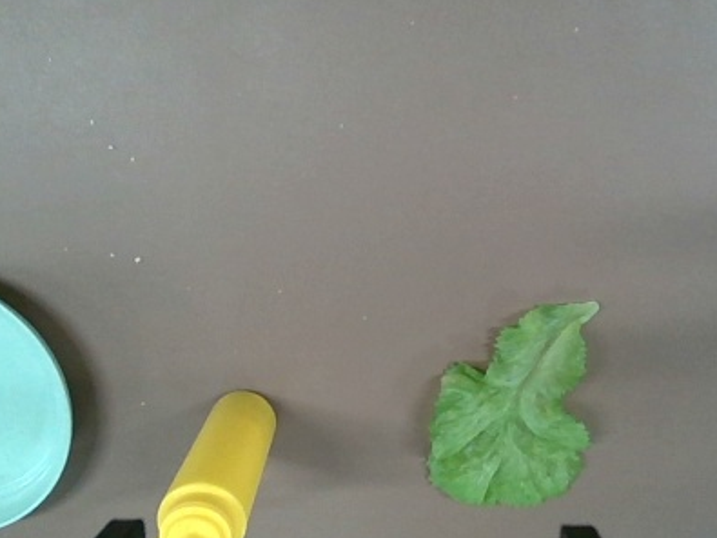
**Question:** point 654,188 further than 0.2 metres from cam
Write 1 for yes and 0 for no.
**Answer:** 1

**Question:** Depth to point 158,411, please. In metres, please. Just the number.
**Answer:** 0.521

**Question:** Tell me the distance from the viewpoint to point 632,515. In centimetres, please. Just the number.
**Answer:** 50.3

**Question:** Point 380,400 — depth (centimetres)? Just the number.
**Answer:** 50.3

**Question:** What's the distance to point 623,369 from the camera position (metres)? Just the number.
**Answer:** 0.480

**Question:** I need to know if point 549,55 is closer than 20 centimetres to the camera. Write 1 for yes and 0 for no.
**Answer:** 0

